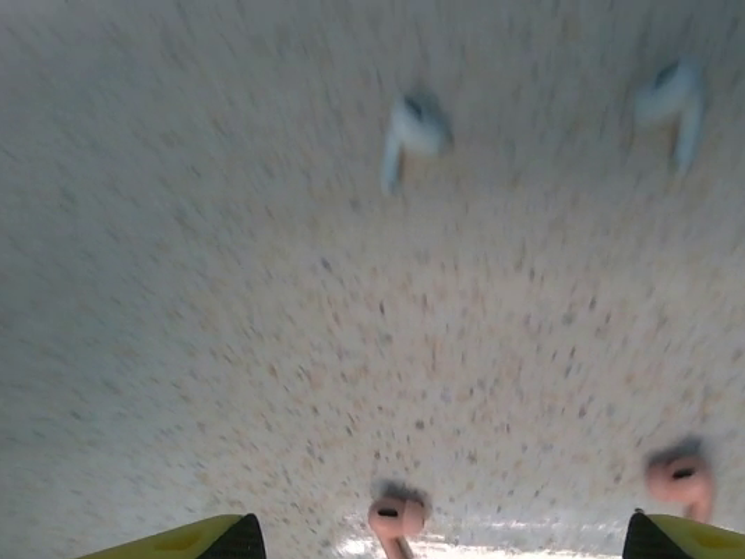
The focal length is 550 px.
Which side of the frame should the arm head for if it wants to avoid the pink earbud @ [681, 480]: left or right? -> left
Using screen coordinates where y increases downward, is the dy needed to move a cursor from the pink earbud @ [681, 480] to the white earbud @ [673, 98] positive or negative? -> negative
